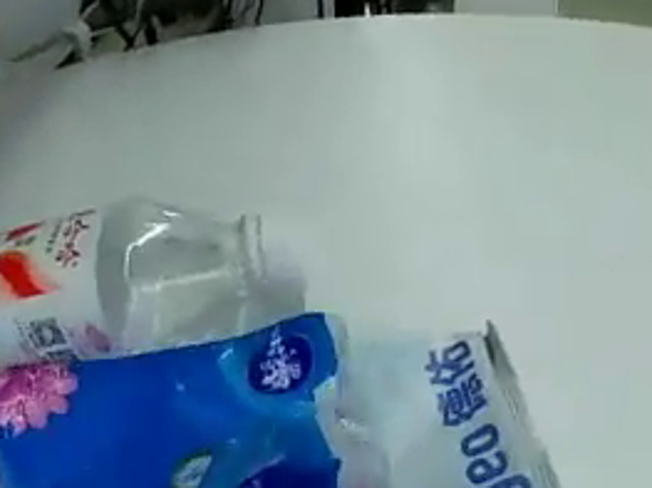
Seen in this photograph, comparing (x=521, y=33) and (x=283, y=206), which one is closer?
(x=283, y=206)

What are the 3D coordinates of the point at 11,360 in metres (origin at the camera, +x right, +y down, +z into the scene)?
(-0.115, 0.038, 0.160)

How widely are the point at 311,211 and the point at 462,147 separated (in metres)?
0.092

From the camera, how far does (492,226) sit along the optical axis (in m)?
0.225

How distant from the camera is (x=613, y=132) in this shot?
27.7cm

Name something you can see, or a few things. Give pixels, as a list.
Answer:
- water bottle (110, 281)
- blue tissue pack (145, 471)

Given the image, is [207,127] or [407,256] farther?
[207,127]

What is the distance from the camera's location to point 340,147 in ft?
0.932

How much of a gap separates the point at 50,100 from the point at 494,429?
1.434ft

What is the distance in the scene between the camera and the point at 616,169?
250mm

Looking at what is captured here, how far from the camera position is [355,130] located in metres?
0.295

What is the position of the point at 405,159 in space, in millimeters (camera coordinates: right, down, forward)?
(41, -44, 269)

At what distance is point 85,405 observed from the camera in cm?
15.1

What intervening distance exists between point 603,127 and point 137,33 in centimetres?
194.8

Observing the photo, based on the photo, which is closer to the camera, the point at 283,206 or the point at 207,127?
the point at 283,206

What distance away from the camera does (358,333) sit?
0.192 metres

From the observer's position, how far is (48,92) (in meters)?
0.420

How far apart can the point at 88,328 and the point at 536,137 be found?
24.6cm
